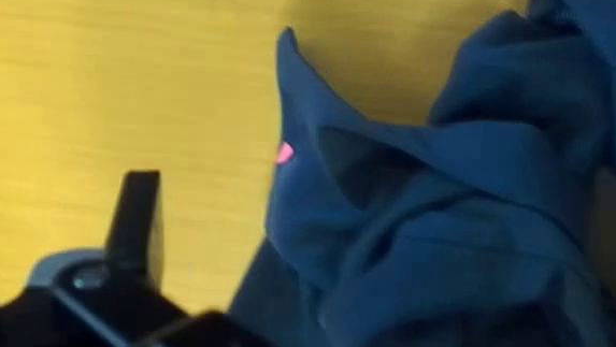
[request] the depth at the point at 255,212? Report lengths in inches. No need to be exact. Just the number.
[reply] 13
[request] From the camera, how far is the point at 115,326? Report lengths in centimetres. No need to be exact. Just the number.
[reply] 10
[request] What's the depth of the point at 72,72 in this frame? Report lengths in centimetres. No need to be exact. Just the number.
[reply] 32
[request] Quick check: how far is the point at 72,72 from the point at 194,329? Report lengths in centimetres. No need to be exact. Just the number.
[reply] 25
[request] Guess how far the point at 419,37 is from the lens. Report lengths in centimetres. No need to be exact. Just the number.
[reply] 31
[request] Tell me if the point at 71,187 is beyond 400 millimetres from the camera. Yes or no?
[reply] No.
